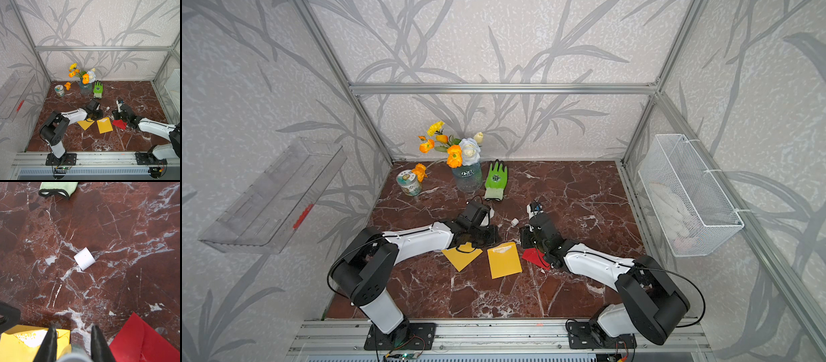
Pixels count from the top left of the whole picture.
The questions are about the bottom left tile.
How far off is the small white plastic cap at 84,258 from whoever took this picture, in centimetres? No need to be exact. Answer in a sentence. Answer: The small white plastic cap at 84,258 lies at roughly 19 centimetres from the camera.
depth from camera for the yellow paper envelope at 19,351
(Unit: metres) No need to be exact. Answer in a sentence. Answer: The camera is separated from the yellow paper envelope at 19,351 by 0.19 metres.
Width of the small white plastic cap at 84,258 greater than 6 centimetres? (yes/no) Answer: no
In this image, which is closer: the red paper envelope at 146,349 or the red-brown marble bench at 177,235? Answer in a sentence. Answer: Of the red paper envelope at 146,349 and the red-brown marble bench at 177,235, the shallower in depth is the red paper envelope.
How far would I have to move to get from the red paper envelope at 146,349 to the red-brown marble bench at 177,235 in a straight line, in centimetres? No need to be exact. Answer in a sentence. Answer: As the crow flies, the red paper envelope at 146,349 to the red-brown marble bench at 177,235 is 14 centimetres.
